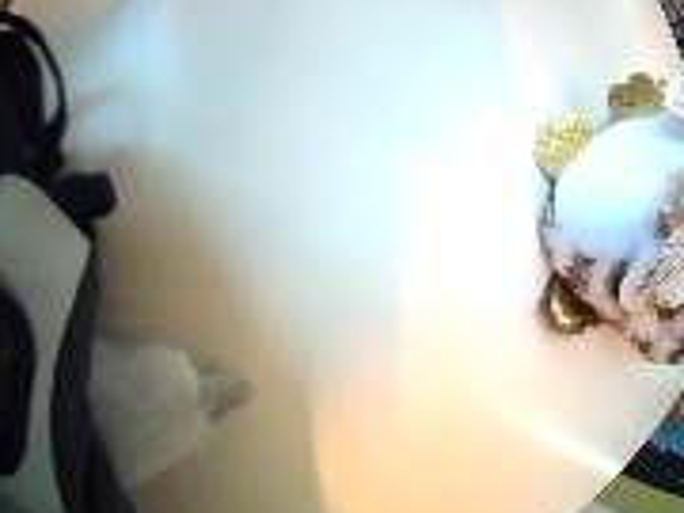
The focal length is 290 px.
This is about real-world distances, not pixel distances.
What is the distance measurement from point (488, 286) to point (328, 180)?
67 mm

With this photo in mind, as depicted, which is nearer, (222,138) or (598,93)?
(222,138)

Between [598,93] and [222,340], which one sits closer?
[222,340]

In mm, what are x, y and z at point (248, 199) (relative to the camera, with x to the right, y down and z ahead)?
(-25, -15, 75)

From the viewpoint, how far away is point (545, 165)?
9.7 centimetres

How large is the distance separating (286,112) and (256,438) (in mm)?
98

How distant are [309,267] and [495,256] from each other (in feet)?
0.218

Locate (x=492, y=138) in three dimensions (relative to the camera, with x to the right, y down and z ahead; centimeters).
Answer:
(5.5, -4.4, 9.2)

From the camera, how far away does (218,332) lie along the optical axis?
0.076 metres

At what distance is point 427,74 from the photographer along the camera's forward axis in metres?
0.085

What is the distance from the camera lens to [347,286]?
3.26 inches

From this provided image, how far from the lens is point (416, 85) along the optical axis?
0.276 feet

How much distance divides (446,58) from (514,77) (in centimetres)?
3.6

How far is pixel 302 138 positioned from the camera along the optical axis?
0.077 meters

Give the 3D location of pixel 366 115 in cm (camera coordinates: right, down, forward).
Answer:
(0.7, -4.3, 8.1)

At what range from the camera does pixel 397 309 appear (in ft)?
0.285

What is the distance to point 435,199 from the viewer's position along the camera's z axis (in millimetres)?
88

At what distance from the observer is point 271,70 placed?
7.4 centimetres

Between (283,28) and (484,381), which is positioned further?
(484,381)

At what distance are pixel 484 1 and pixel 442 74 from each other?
0.058 metres

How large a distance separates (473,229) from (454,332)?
3.6 centimetres
